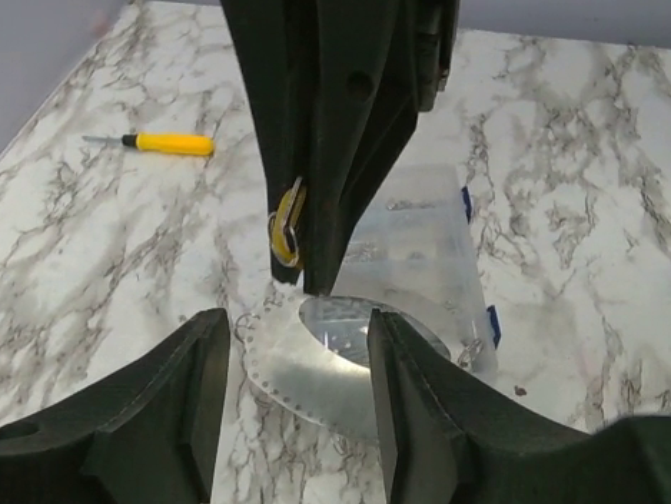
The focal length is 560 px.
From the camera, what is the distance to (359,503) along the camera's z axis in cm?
38.0

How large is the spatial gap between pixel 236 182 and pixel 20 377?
0.854ft

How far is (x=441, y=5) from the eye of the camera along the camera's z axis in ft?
0.578

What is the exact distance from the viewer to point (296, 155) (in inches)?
7.05

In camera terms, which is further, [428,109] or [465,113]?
[465,113]

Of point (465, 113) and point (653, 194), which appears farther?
point (465, 113)

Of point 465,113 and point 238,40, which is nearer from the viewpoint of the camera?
point 238,40

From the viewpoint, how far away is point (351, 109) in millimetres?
164

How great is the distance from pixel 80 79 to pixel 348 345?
514 mm

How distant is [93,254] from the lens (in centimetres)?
52.2

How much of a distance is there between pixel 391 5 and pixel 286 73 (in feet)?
0.125

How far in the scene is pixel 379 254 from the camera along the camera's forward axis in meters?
0.496

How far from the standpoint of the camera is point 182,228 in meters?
0.532

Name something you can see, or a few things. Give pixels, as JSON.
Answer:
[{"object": "keyring", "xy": [312, 388]}]

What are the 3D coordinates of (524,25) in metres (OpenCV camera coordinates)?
(0.234, -0.281, 0.695)

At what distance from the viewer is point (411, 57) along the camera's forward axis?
17.9 centimetres

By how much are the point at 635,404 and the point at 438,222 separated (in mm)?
214

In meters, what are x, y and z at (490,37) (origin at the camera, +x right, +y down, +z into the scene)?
(0.186, -0.258, 0.677)
